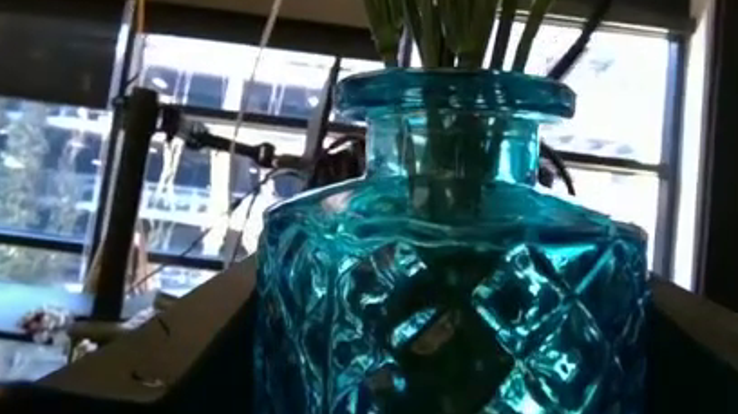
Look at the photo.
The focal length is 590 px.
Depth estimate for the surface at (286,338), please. 7.7 cm.
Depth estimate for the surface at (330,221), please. 7.8 cm.
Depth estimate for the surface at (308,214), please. 8.1 cm.
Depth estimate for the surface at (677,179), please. 288.9 cm.
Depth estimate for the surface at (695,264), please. 56.2 cm.
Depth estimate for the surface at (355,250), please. 7.3 cm.
